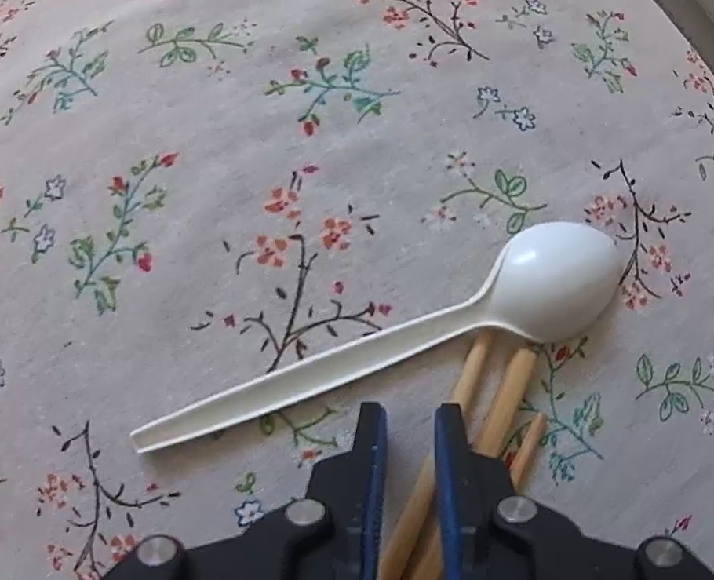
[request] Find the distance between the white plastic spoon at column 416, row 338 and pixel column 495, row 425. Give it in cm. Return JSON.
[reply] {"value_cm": 3.3}
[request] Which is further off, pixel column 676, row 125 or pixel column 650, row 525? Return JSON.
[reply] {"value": "pixel column 676, row 125"}
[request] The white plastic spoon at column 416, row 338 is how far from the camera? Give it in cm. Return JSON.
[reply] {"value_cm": 13.7}
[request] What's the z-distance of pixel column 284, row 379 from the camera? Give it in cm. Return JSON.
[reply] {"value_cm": 13.1}
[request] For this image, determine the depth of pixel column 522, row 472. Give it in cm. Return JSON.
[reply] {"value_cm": 12.6}
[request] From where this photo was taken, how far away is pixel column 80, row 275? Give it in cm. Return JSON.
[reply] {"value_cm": 13.5}
